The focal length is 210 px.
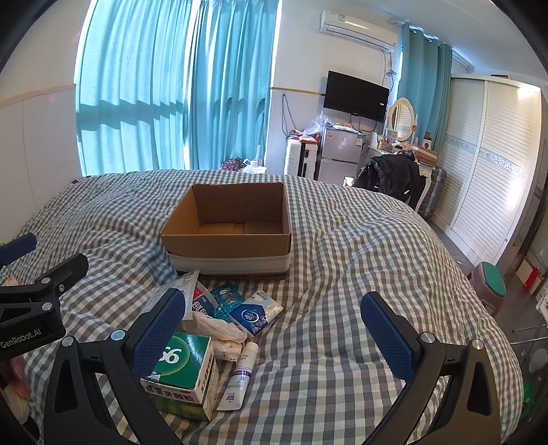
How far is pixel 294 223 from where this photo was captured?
52.7 centimetres

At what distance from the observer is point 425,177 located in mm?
1848

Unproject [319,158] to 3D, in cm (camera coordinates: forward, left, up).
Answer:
(190.5, -43.4, 68.6)

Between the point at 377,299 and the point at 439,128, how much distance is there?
118.71 inches

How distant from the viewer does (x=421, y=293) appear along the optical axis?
0.287 metres

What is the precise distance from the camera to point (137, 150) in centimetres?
122.0

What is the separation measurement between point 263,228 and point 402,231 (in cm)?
33.2

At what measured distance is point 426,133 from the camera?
1904mm

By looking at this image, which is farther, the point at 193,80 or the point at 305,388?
the point at 193,80

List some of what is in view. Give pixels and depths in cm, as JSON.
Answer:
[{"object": "checked bed", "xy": [343, 274], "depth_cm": 39.4}, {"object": "green medicine box", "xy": [185, 370], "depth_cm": 15.0}, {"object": "cardboard box", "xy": [228, 219], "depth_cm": 51.0}, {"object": "white tube", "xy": [241, 375], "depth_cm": 20.8}, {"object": "blue tissue pack", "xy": [255, 313], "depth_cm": 29.7}, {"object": "teal blister pack", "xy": [224, 301], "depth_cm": 33.7}]

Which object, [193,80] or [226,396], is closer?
[226,396]

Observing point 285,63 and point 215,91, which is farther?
point 215,91

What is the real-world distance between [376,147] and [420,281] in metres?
2.057

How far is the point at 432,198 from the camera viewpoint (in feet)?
6.477

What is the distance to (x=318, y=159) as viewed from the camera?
190.8 cm

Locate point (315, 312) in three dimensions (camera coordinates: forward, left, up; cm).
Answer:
(29.1, -6.1, -12.0)

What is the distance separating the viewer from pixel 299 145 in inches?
70.71

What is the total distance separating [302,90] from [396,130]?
1151mm
